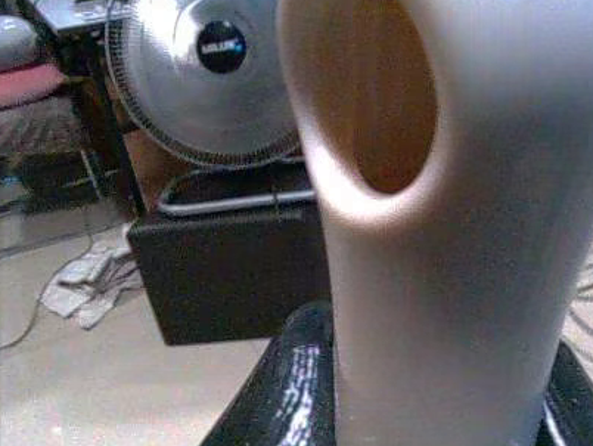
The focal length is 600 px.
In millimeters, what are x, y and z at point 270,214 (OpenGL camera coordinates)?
(-46, 13, -1143)

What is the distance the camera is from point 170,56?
3.611 feet

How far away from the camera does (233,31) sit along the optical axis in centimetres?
108.5

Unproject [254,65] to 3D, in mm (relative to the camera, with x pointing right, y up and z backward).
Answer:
(-71, 276, -1104)

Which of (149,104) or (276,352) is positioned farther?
(149,104)

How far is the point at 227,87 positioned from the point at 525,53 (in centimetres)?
109.3

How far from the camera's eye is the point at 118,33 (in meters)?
1.11

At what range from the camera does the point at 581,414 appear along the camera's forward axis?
0.06 metres

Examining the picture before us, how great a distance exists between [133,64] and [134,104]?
6.9 cm

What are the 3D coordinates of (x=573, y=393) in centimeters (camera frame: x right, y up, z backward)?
(3.1, -1.9, -6.3)

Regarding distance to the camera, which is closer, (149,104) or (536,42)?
(536,42)

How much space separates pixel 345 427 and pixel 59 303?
1.54 m

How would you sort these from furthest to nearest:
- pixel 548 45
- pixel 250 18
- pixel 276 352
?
pixel 250 18, pixel 276 352, pixel 548 45

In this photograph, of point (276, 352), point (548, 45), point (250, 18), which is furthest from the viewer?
point (250, 18)

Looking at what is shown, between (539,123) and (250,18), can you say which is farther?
(250,18)

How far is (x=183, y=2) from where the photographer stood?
109.1 centimetres

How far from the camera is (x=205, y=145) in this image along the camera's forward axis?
3.756 ft

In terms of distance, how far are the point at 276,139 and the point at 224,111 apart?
0.347ft

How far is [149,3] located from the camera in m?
1.10

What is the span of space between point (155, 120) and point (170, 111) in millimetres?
35

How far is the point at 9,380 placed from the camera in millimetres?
1261

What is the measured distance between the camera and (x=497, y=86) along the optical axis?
0.05 m

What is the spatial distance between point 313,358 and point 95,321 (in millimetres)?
1423
